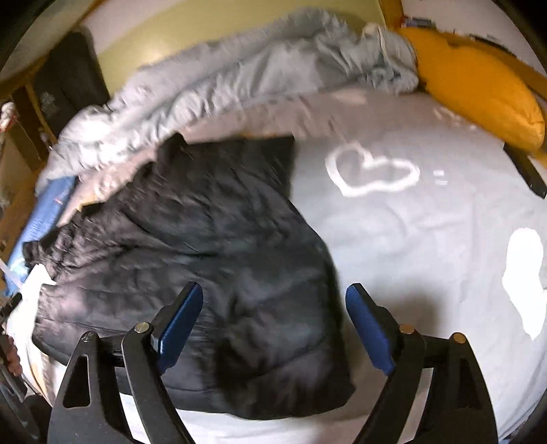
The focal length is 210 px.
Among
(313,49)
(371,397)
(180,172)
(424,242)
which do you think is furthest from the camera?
(313,49)

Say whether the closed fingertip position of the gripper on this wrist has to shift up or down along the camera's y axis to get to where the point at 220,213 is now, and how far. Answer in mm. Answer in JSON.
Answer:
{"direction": "up", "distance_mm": 54}

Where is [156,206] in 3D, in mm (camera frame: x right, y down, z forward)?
(-166, -32, 270)

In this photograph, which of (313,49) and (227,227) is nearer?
(227,227)

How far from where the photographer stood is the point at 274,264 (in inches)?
7.09

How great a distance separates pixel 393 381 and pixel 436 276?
0.152 metres

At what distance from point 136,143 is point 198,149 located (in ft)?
1.434

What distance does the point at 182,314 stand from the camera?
0.268ft

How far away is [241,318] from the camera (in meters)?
0.156

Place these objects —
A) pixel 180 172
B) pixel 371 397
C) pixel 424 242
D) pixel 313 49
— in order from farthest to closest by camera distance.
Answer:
pixel 313 49 → pixel 180 172 → pixel 424 242 → pixel 371 397

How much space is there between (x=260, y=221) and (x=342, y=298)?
4.37 inches

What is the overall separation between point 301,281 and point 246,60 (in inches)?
25.76

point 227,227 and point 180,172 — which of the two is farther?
point 180,172

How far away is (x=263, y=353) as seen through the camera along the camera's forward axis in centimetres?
13.3

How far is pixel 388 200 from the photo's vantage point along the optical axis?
213mm

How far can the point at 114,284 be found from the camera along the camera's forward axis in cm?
21.0

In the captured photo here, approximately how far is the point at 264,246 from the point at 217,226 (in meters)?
0.062

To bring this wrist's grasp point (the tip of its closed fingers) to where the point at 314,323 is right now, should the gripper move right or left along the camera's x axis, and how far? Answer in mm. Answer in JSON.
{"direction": "right", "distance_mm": 29}

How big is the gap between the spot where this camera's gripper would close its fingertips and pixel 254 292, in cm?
4.4

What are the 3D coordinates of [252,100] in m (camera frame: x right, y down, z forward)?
(-0.058, -0.370, 0.525)

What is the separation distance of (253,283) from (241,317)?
30 mm

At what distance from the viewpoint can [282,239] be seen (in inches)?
7.93

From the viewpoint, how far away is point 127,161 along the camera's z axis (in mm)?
574

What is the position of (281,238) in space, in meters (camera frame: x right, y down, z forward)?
(0.009, 0.009, 0.203)

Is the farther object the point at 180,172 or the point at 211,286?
the point at 180,172

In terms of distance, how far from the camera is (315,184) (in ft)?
0.849

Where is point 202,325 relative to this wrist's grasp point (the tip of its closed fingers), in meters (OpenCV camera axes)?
(-0.058, 0.043, 0.024)
